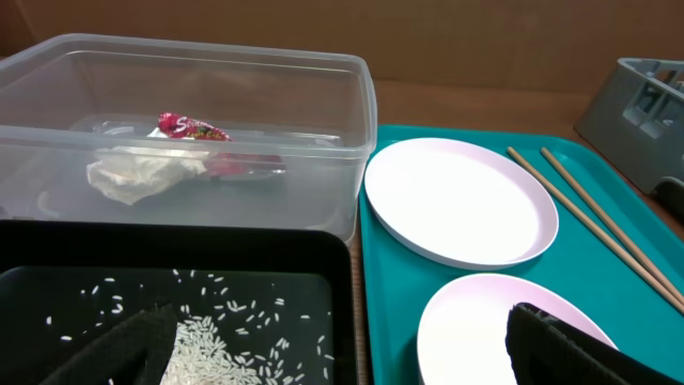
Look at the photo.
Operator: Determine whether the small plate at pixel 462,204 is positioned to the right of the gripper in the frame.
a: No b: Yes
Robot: b
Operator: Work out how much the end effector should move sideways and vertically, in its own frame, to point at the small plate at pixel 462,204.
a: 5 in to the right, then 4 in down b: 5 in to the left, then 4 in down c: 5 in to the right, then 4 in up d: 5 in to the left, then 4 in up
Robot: a
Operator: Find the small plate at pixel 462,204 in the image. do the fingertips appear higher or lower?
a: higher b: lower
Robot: b
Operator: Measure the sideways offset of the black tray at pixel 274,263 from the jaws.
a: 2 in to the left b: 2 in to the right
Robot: a
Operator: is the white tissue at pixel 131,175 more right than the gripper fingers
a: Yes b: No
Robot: b
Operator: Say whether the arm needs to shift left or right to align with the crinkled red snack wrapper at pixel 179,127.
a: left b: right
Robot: a
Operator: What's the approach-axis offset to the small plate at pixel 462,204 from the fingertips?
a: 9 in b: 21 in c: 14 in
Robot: a
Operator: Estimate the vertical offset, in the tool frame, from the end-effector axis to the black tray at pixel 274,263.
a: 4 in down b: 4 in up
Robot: a
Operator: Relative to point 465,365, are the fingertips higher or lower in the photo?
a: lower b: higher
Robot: b
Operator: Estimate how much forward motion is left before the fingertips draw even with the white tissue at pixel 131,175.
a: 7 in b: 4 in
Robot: a
